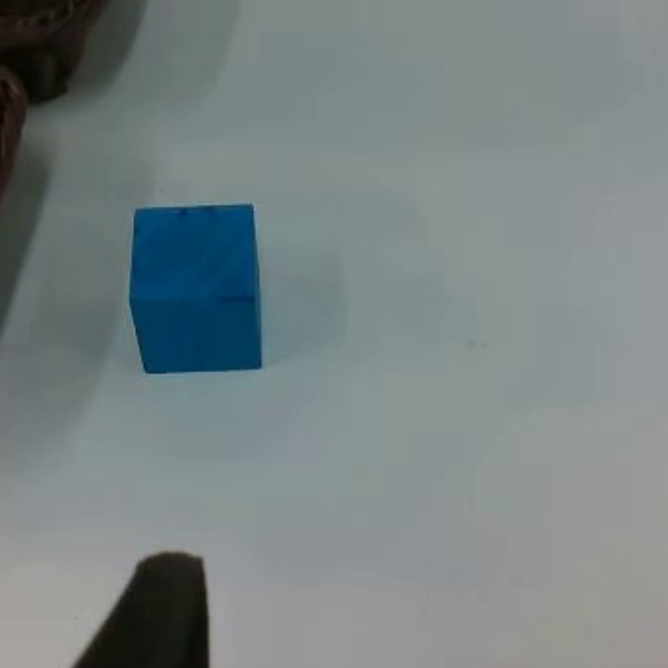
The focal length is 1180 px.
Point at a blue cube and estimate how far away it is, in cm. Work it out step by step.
Pixel: (192, 258)
Opposite edges: (192, 207), (197, 371)
Size in pixels = √((197 − 192)² + (371 − 207)²) = 164 px
True size ≈ 6.7 cm
Distance = focal length × true size ÷ size in pixels = 1180 × 6.7 ÷ 164 = 48.2 cm
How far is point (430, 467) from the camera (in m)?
0.451
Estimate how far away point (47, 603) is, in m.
0.423
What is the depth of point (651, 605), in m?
0.411
